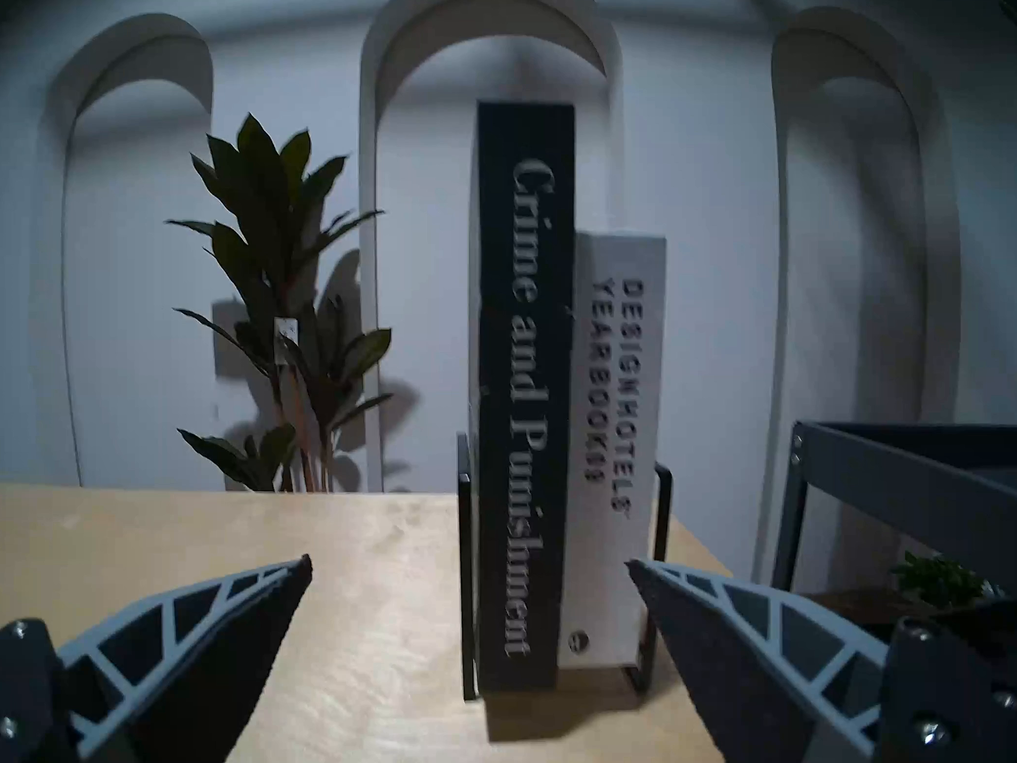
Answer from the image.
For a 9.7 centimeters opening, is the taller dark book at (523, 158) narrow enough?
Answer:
Yes.
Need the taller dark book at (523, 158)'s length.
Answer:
About 26.5 centimeters, I think.
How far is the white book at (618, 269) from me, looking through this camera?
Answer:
Depth: 21.1 centimeters.
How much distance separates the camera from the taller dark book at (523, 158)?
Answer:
I'd estimate 18.5 centimeters.
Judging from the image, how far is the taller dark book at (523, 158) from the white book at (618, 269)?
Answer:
Straight line: 6.4 centimeters.
